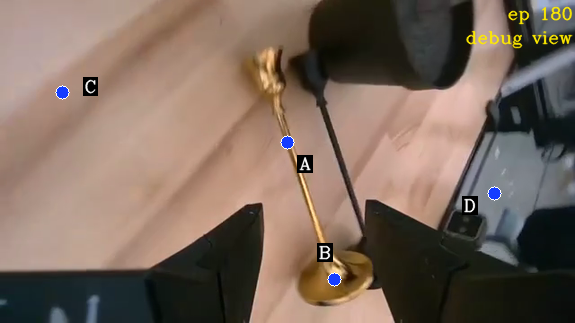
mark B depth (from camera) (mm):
257
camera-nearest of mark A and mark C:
mark C
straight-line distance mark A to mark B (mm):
129
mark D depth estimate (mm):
612
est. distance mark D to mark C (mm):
728
